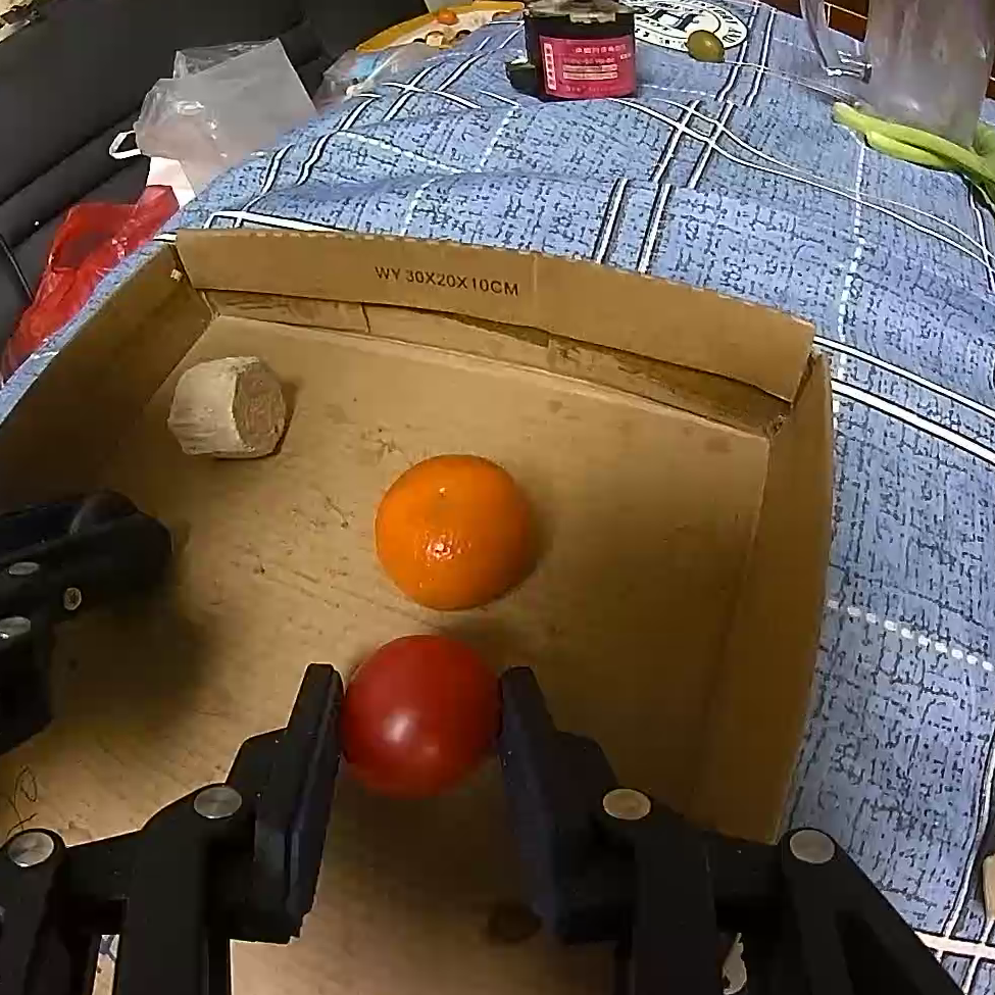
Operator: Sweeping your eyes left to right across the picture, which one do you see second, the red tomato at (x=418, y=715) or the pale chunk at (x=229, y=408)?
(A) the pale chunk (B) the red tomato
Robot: B
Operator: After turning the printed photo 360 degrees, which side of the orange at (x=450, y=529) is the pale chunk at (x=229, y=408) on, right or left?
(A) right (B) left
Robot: B
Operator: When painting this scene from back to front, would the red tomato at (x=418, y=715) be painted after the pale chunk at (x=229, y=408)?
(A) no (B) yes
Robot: B
